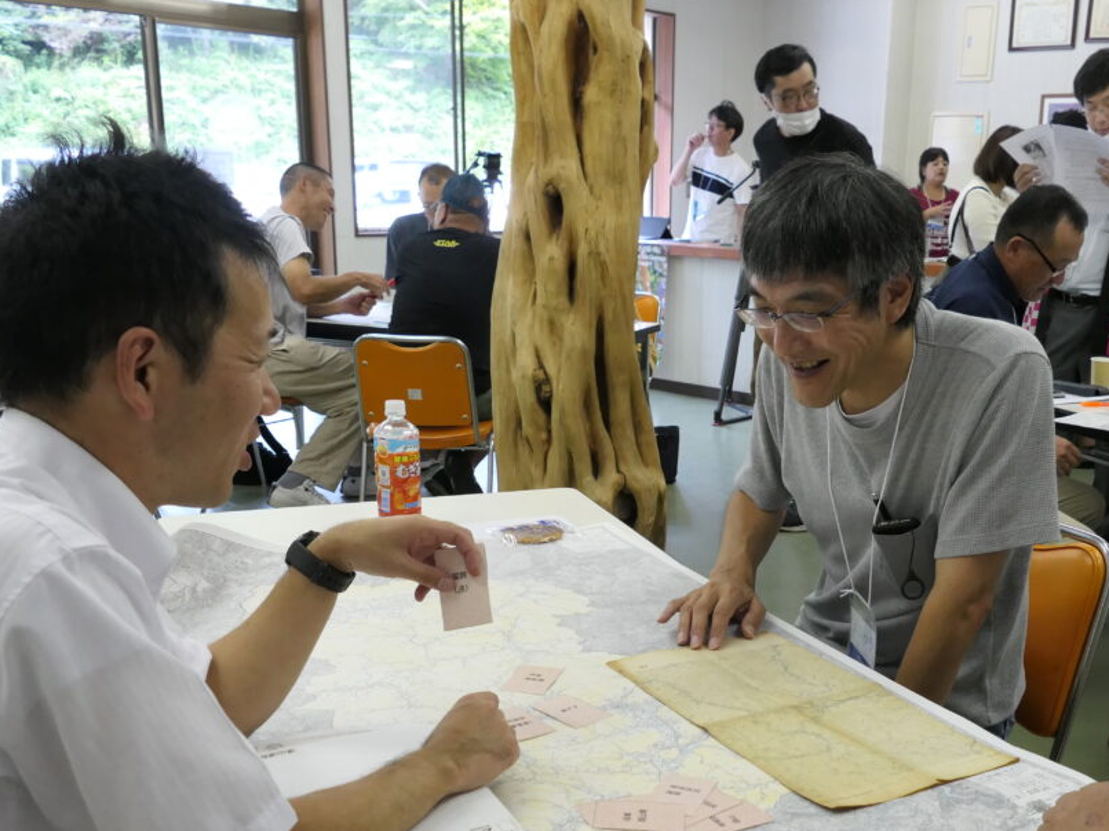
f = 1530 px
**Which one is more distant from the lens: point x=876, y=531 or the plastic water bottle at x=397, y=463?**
the plastic water bottle at x=397, y=463

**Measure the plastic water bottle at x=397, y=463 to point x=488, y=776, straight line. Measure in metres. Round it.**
1.3 meters

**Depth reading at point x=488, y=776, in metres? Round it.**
1.5 meters

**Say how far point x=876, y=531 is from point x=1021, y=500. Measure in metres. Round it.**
0.2 meters

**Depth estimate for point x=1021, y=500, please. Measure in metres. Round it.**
1.9 meters

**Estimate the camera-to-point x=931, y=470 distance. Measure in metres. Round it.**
2.0 meters

